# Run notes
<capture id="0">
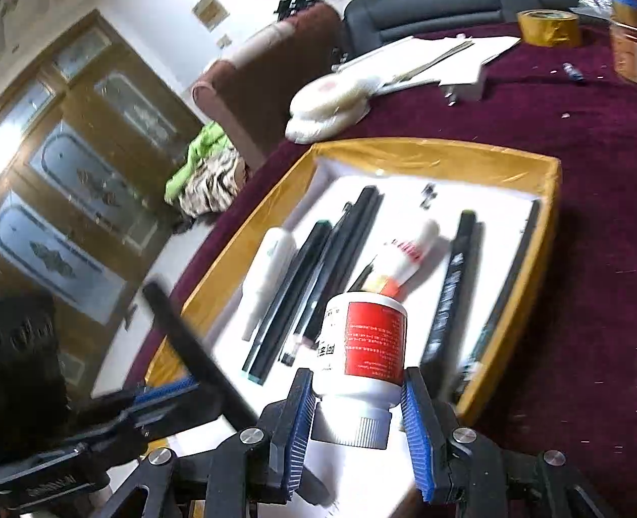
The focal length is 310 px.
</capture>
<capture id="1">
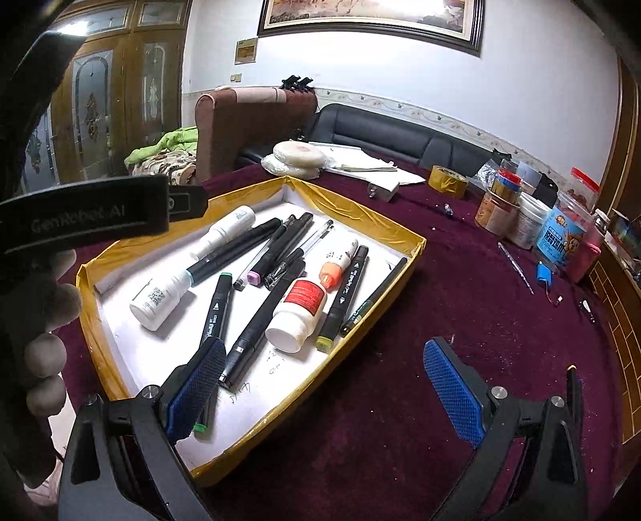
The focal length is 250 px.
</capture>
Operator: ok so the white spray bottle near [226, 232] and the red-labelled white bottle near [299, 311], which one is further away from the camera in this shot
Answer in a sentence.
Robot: Of the white spray bottle near [226, 232] and the red-labelled white bottle near [299, 311], the more remote from the camera is the white spray bottle.
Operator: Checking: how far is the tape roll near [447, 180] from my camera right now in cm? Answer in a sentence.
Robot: The tape roll near [447, 180] lies at roughly 53.1 centimeters from the camera.
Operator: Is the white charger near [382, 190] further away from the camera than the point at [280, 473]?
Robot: yep
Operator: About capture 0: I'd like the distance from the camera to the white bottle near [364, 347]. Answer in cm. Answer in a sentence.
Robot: In camera coordinates, the white bottle near [364, 347] has a depth of 10.5 centimeters.
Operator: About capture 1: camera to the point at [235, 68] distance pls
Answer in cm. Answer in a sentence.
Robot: The estimated depth of the point at [235, 68] from the camera is 177.1 centimeters.
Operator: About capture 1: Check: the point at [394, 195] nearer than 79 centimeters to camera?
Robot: yep
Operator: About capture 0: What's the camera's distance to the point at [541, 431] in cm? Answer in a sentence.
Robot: The z-distance from the camera to the point at [541, 431] is 10.1 centimeters.
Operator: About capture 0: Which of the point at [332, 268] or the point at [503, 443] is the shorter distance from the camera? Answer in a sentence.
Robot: Of the point at [503, 443] and the point at [332, 268], the one nearer the lens is the point at [503, 443].
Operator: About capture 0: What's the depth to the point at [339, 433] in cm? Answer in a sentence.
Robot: From the lens, the point at [339, 433] is about 9.4 centimeters away.
